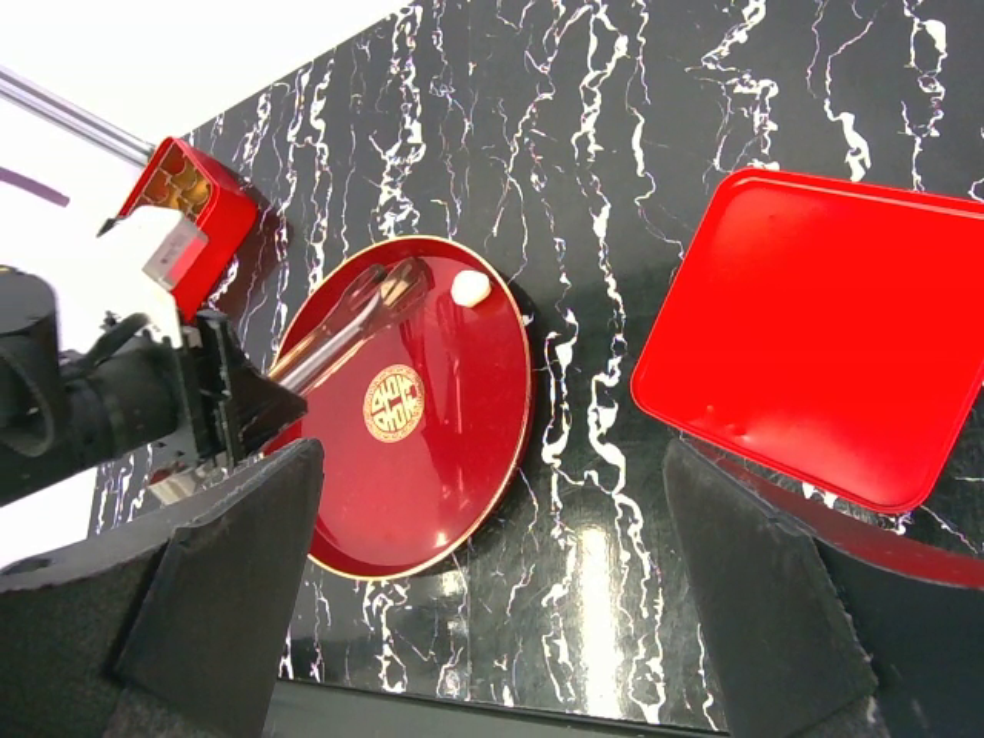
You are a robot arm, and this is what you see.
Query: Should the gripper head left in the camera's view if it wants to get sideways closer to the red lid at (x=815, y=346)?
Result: no
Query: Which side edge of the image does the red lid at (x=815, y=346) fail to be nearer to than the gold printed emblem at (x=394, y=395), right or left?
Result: left
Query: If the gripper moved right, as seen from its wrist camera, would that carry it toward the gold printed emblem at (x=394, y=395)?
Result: no
